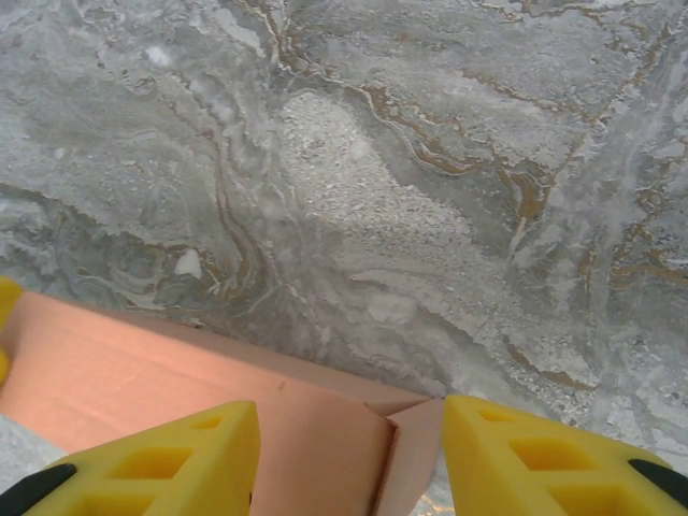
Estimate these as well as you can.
Looking at this photo, would you say the surface at <536, 69> is nearer to the camera than the surface at <540, 320>? (Y/N)
N

Depth to the surface at <544, 275>, please. (Unit: cm)
18.9 cm

Depth of the surface at <638, 175> from the viewer? (Unit: cm)
18.5 cm

Tell me the distance between the surface at <137, 165> and the surface at <638, 175>. (Unit: cm)
30.8 cm

Could you estimate how far the surface at <137, 165> is from the camera? (Unit: cm)
30.4 cm

Nearer to camera: the surface at <144, 286>, or the surface at <251, 398>?
The surface at <251, 398>

Determine the distance from the surface at <540, 320> to the surface at <536, 69>. (Unit: cm)
12.9 cm

